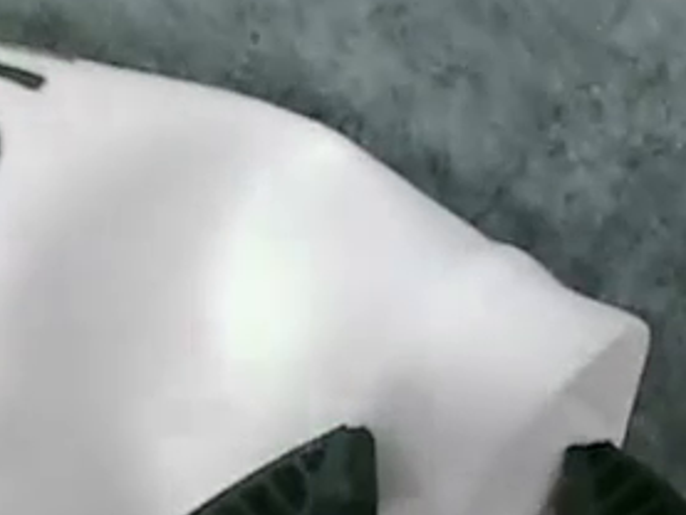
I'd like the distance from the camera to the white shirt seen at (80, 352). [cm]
Estimated at 11.9cm.

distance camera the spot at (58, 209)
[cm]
About 11.6cm.

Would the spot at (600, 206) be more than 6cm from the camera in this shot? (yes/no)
Yes

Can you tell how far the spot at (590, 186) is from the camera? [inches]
The camera is 5.0in from the spot at (590, 186).

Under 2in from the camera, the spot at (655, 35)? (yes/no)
No

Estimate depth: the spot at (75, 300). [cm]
Approximately 11.8cm.

